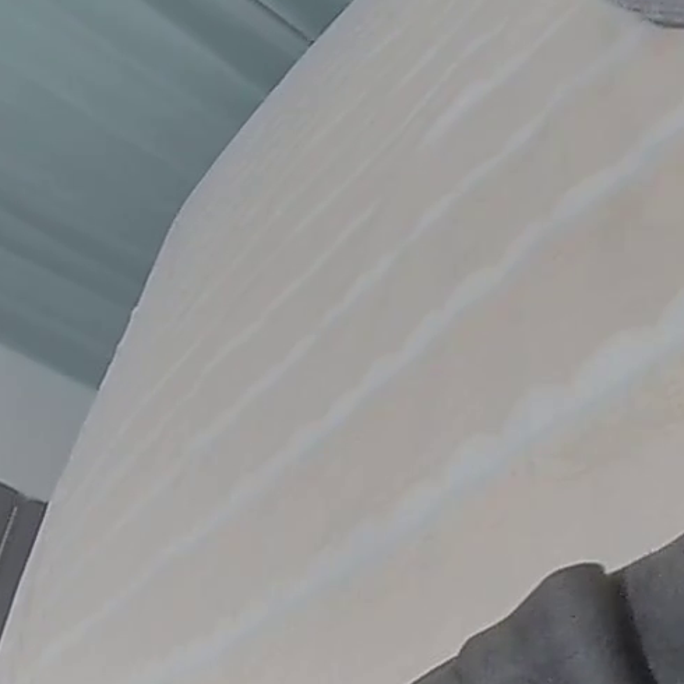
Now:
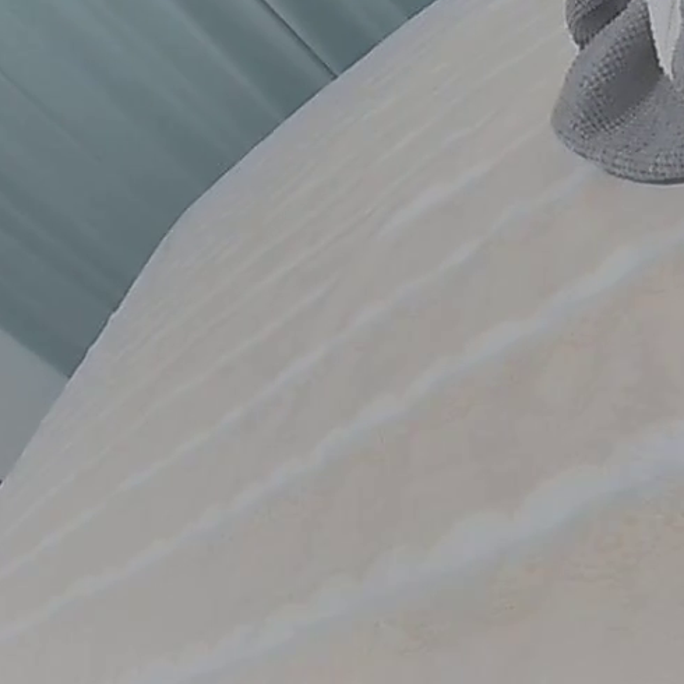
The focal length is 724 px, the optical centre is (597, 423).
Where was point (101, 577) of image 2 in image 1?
[194, 531]
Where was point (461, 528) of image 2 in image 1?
[601, 355]
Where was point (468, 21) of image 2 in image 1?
out of view
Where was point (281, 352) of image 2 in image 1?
[345, 275]
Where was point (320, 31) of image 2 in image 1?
[294, 3]
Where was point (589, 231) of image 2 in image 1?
[660, 79]
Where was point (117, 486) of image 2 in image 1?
[191, 448]
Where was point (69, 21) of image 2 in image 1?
[40, 37]
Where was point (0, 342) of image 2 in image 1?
[25, 369]
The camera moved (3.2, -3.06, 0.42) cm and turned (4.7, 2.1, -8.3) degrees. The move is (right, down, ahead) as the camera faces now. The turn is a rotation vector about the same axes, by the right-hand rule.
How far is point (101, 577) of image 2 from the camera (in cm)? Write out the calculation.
In image 1: (194, 531)
Lens distortion: too large to triangulate
Estimated depth ~ 35.6 cm
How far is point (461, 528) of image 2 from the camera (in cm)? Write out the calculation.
In image 1: (601, 355)
Lens distortion: small
Without the rotation = (601, 355) rotated by (-4.7, -2.1, 8.3) degrees = (580, 414)
Shift in x = 580 - 461 = 119 px
Pixels from centre = 580 - 597 = -17 px
Depth = (focal length * move right - pixels from centre * move ahead) / shift = (724 * 3.2 - (-17) * 0.42) / 119 = (2316.8 - (-7.14)) / 119 = 2323.94 / 119 = 19.5 cm
